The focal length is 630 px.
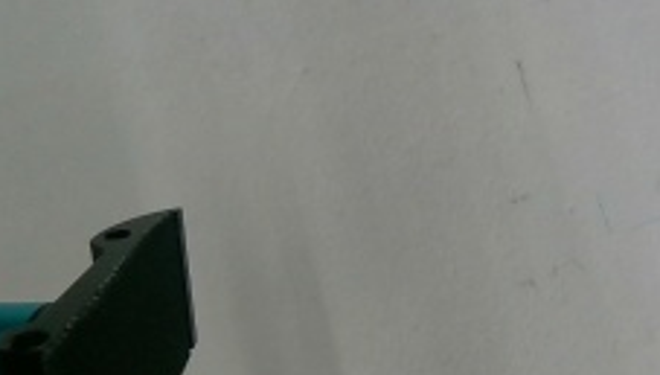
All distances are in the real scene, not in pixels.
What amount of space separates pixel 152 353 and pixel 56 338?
24 millimetres

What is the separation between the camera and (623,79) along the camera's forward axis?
0.702 ft

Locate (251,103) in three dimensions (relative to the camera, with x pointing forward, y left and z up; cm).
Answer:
(19.5, 2.3, 2.6)

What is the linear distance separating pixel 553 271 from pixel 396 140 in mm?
67

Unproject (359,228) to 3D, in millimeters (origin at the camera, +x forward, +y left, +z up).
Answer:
(196, -9, -13)

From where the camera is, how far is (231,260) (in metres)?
0.189

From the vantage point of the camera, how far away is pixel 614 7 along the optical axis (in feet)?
0.711

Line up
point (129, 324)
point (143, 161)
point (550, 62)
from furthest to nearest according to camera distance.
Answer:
point (550, 62) > point (143, 161) > point (129, 324)

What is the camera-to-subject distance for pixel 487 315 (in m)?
0.198

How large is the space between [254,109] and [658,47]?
143 millimetres

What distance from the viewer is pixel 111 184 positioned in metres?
0.187

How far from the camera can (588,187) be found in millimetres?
208

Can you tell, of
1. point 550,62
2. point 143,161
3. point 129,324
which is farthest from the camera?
point 550,62

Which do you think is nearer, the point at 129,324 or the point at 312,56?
the point at 129,324

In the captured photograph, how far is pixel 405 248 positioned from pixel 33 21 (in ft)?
0.421

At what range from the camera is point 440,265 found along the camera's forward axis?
0.648 ft

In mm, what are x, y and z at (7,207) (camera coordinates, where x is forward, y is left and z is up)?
(183, 90, -6)

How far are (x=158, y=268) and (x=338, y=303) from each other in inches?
4.22

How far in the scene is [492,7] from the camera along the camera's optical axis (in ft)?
0.689

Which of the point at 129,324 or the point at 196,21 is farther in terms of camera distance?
the point at 196,21

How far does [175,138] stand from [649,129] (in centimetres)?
15.8

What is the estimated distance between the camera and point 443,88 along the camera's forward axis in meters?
0.204
